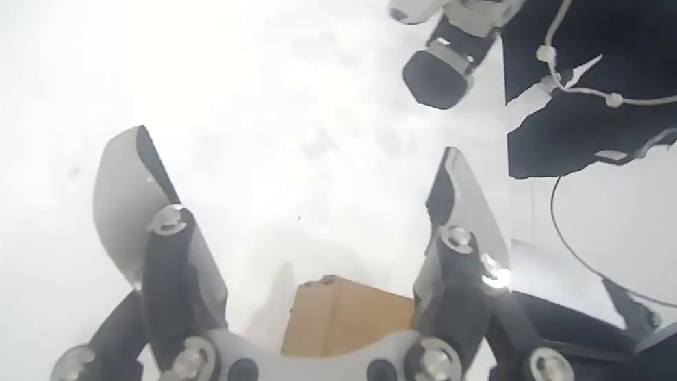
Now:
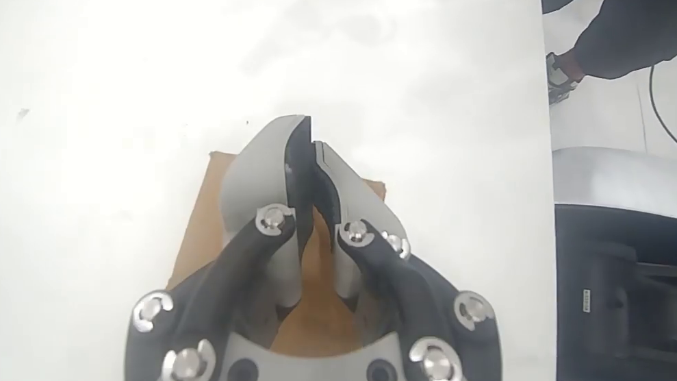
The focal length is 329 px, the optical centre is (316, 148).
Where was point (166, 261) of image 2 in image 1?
hidden
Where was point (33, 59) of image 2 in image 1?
[82, 111]
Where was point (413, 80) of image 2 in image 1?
[425, 196]
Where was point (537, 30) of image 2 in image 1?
[505, 167]
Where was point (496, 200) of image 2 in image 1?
hidden
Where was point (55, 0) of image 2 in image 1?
[106, 50]
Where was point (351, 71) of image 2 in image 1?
[381, 181]
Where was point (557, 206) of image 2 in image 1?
hidden
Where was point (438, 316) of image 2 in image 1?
on the gripper
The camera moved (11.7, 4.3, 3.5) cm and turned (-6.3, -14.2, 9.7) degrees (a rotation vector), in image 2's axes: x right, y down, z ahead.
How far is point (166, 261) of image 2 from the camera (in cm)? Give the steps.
In image 1: hidden, so can't triangulate
Estimated depth ≈ 21.4 cm
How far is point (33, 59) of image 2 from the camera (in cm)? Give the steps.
In image 1: (82, 111)
Lens distortion: too large to triangulate
Estimated depth ≈ 27.8 cm
